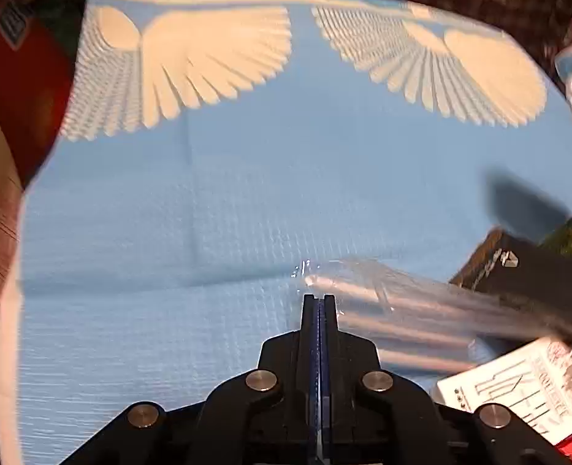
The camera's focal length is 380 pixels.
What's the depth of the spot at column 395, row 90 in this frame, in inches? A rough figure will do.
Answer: About 11 inches.
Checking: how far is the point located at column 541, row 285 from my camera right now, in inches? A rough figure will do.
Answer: Approximately 6 inches.
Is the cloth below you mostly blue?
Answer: Yes, the cloth is mostly blue.
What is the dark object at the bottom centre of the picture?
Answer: Your own gripper
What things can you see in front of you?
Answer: I can see a blue cloth with cream fan-like patterns, a clear plastic item, a black item with light markings, a white printed box and my black gripper.
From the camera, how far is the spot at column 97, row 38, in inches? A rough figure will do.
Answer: The depth is 10 inches.
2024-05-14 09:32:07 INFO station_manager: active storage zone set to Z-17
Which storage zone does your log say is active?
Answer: The log says the active storage zone is Z-17.
